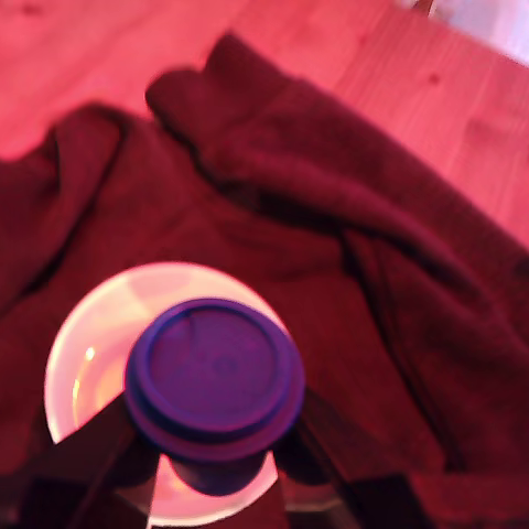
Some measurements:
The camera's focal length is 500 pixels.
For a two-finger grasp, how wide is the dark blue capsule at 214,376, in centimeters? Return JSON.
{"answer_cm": 3.1}
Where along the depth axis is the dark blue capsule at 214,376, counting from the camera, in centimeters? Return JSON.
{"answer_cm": 8.9}
